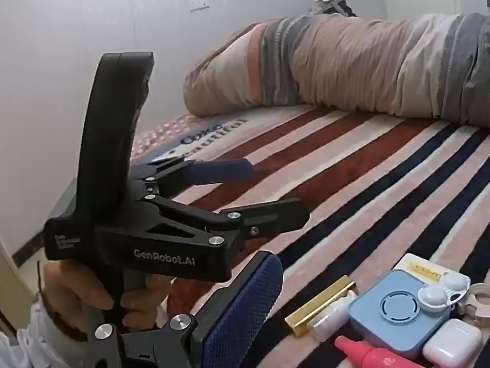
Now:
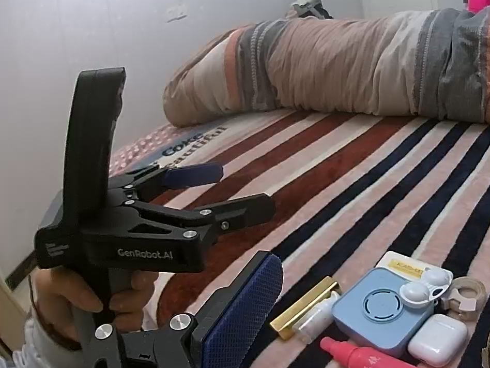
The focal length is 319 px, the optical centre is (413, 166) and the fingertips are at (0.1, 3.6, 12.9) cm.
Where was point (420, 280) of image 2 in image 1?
[438, 284]
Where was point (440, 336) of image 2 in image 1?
[455, 340]
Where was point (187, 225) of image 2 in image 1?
[212, 229]
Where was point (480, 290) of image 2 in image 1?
out of view
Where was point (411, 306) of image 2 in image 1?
[428, 309]
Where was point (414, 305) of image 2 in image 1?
[431, 308]
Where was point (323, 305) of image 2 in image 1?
[340, 304]
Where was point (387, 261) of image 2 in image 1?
[406, 263]
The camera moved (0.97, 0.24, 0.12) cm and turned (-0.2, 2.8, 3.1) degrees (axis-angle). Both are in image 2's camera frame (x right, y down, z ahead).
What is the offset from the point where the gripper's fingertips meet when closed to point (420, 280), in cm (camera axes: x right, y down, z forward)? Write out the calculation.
Same point in image 1: (438, 284)
Lens distortion: small
With the camera's turn undone = (438, 284) rotated by (0.2, -2.8, -3.1) degrees = (429, 281)
Parallax in x = 429 - 420 = 9 px, too small to triangulate
Depth ≈ 30.4 cm
Right of the camera ≈ 0.7 cm
Down from the camera ≈ 11.4 cm
Offset = (right, down, depth) - fingertips = (0.7, 11.4, 30.4) - (0.1, 3.6, 12.9) = (0.6, 7.8, 17.5) cm
Between the fingers? no
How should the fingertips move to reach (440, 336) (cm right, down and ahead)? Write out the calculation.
Same point in image 1: (455, 340)
Lens distortion: too large to triangulate
Depth ≈ 25.6 cm
Right of the camera ≈ 2.4 cm
Down from the camera ≈ 15.2 cm
Offset = (right, down, depth) - fingertips = (2.4, 15.2, 25.6) - (0.1, 3.6, 12.9) = (2.3, 11.6, 12.7) cm
Between the fingers? no
